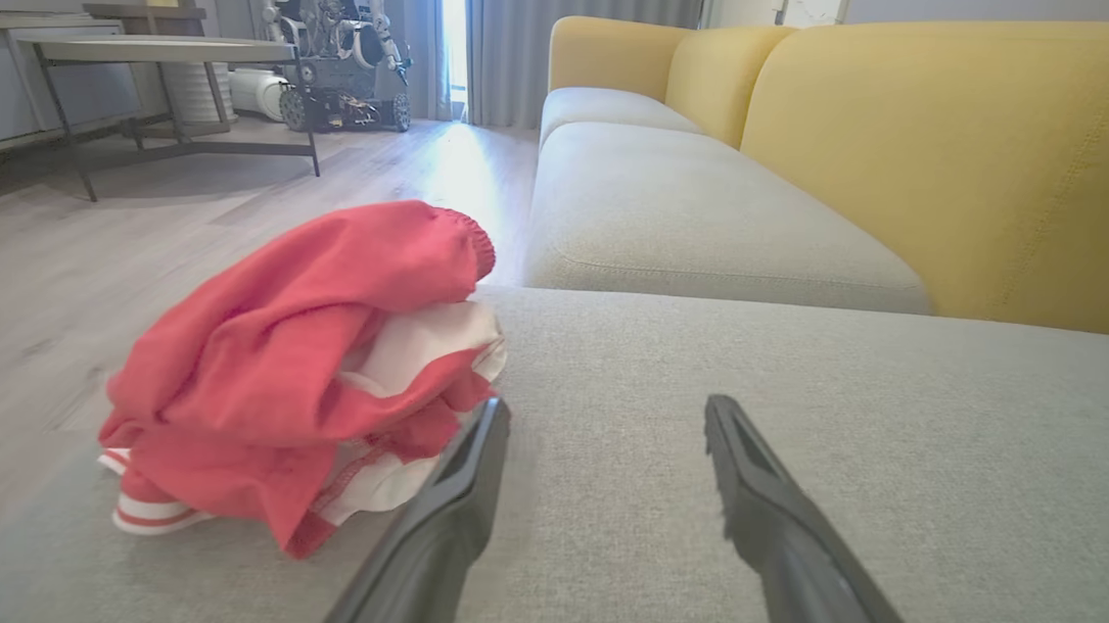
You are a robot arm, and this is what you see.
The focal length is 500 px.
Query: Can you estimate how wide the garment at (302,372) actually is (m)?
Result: Probably around 0.156 m.
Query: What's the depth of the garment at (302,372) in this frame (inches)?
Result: Somewhere near 6.4 in.
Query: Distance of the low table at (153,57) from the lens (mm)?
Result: Roughly 1454 mm.
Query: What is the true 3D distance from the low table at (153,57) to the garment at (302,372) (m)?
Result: About 2.070 m apart.
